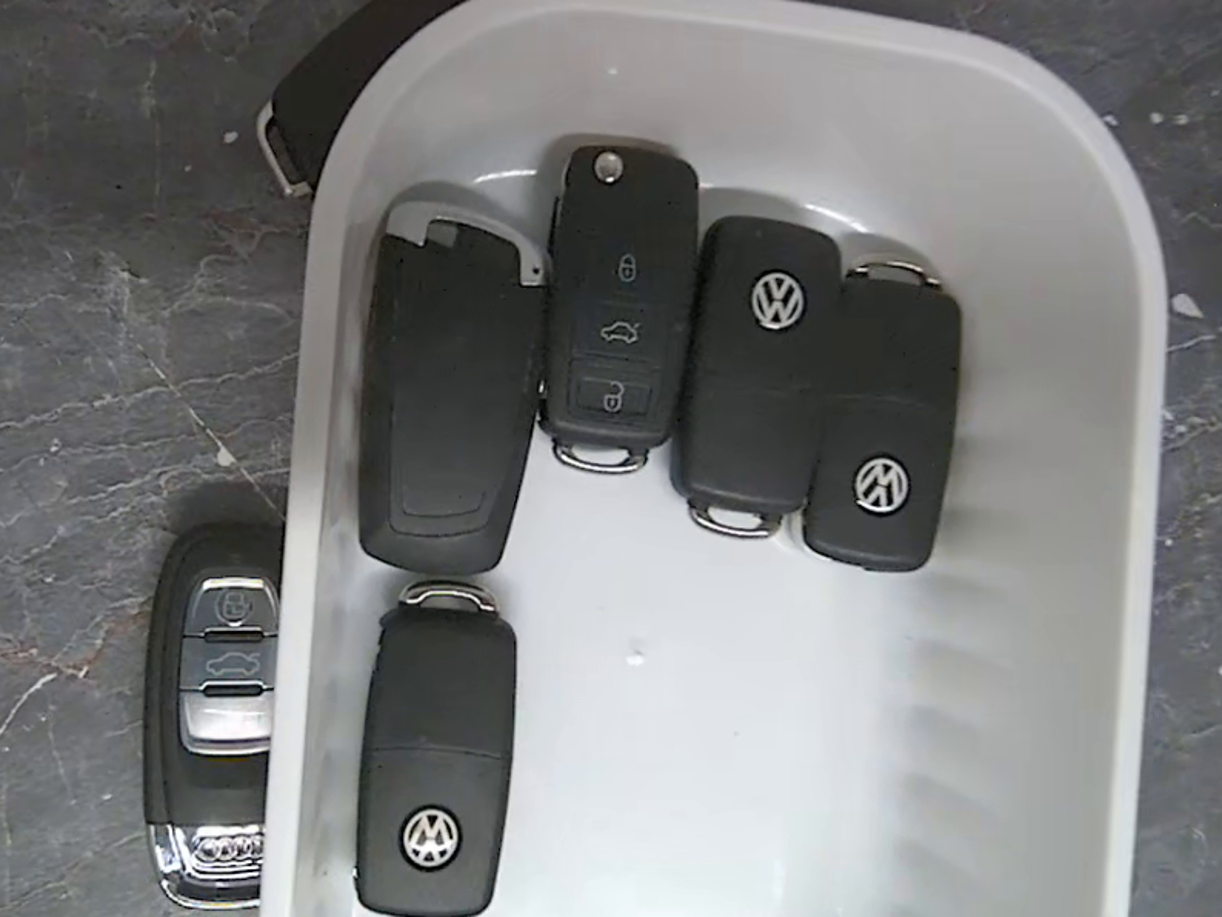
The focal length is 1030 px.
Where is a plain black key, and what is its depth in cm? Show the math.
Location: (770, 262)
Edge pixels: (688, 367), (825, 387)
Size in pixels = √((825 - 688)² + (387 - 367)²) = 138 px
Actual size ≈ 3.2 cm
Depth = focal length · actual size / size in pixels = 1030 · 3.2 / 138 = 23.9 cm
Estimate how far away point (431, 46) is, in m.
0.181
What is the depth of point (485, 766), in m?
0.230
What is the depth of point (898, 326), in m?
0.240
